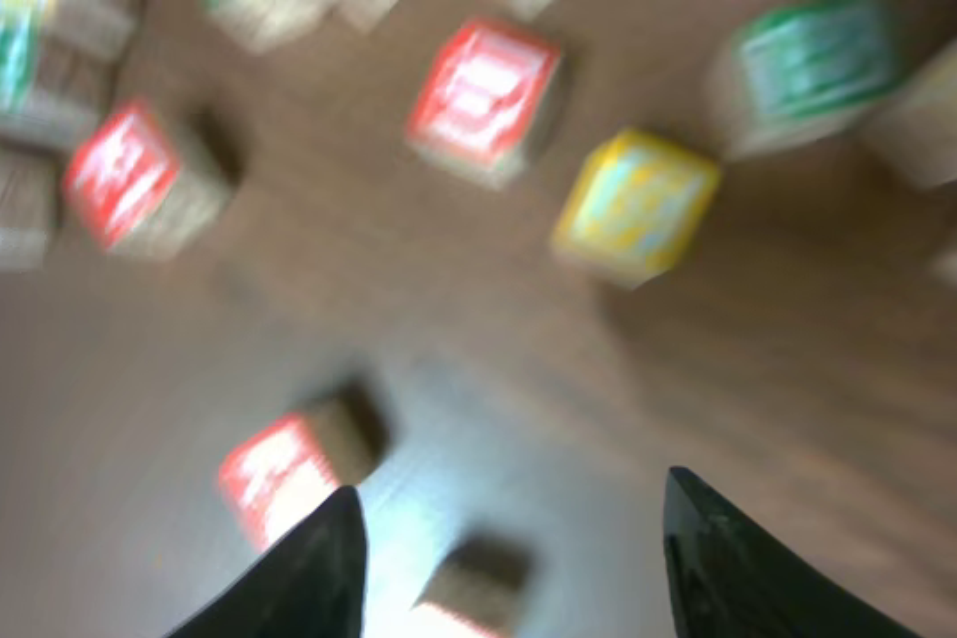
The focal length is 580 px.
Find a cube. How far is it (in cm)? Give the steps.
Location: (648, 183)
Edge pixels: (579, 180), (690, 236)
Apparent size = √((690 − 579)² + (236 − 180)²) = 124 px
Actual size ≈ 3.3 cm
Distance from the camera = focal length × actual size ÷ apparent size = 580 × 3.3 ÷ 124 = 15.4 cm
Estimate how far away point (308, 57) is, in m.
0.203
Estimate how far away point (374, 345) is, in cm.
19.9
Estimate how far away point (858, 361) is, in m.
0.176
